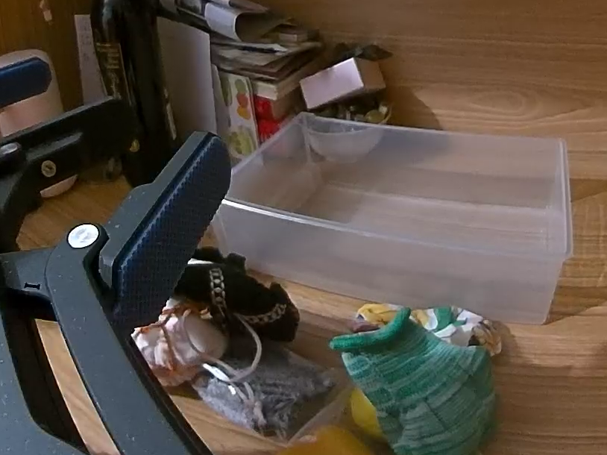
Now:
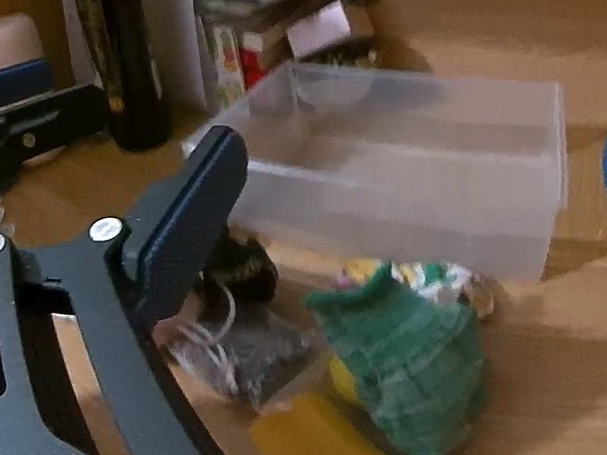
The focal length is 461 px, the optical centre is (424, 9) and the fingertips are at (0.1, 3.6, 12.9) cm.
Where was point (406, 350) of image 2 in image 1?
[427, 386]
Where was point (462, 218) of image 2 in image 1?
[471, 265]
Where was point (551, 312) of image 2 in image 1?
[555, 353]
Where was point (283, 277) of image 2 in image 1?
[304, 320]
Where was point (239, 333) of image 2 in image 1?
[264, 371]
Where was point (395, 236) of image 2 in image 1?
[407, 281]
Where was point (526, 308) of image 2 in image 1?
[532, 349]
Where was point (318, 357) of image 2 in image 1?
[339, 394]
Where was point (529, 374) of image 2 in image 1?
[536, 408]
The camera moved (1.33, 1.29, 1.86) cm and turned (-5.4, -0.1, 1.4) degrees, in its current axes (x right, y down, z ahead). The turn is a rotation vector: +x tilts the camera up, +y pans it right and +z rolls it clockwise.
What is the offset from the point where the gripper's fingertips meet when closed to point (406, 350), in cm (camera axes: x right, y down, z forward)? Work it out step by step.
Match in image 1: (427, 386)
Lens distortion: too large to triangulate
Depth by eye: about 15.7 cm
Right of the camera: about -0.7 cm
Down from the camera: about 14.5 cm
From the fingertips = (right, down, depth) - fingertips = (-0.7, 14.5, 15.7) - (0.1, 3.6, 12.9) = (-0.8, 10.9, 2.8) cm
If I closed now, would that point be between the fingertips? no
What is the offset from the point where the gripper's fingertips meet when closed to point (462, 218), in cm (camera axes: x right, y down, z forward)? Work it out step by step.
Match in image 1: (471, 265)
Lens distortion: too large to triangulate
Depth by eye: about 24.6 cm
Right of the camera: about 2.2 cm
Down from the camera: about 12.0 cm
From the fingertips = (right, down, depth) - fingertips = (2.2, 12.0, 24.6) - (0.1, 3.6, 12.9) = (2.1, 8.4, 11.7) cm
If I closed now, would that point be between the fingertips? no
